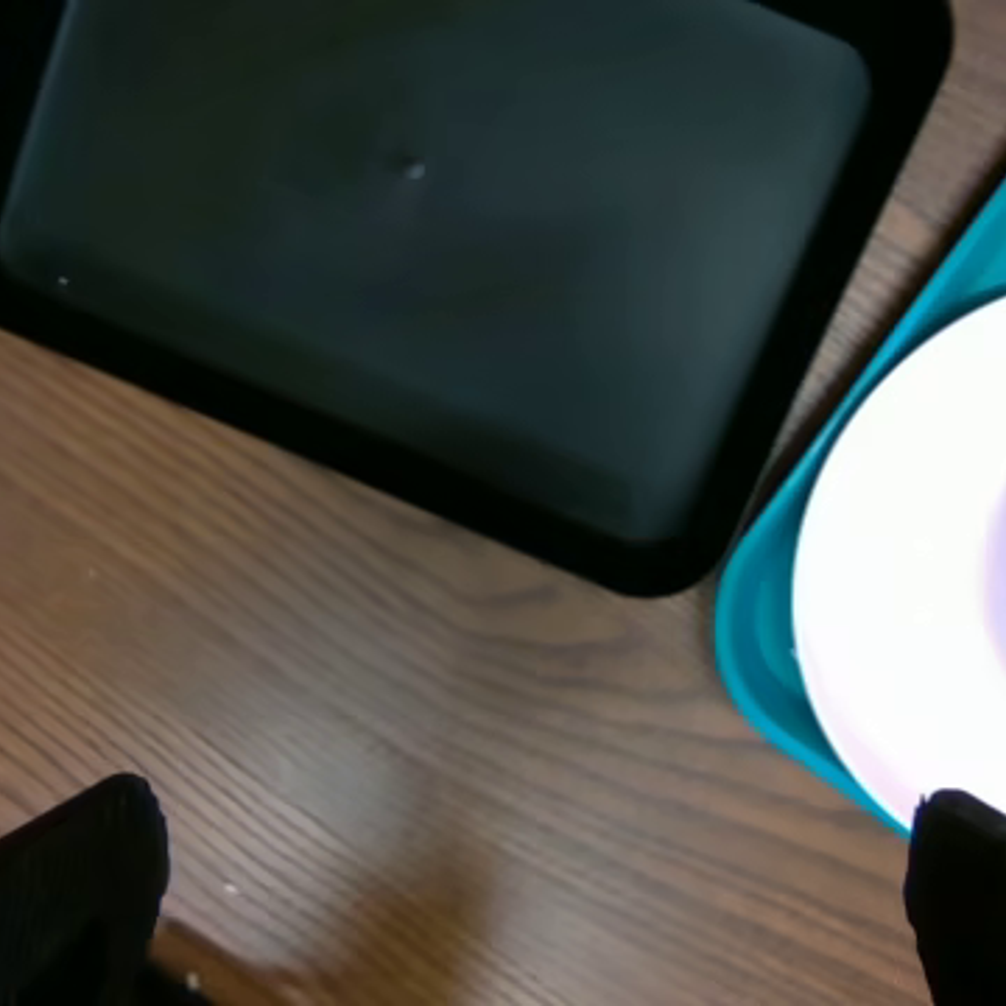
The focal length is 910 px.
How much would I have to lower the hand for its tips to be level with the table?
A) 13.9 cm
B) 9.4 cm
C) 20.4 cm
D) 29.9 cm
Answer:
C
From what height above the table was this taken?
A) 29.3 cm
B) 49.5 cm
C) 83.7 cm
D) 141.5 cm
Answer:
A
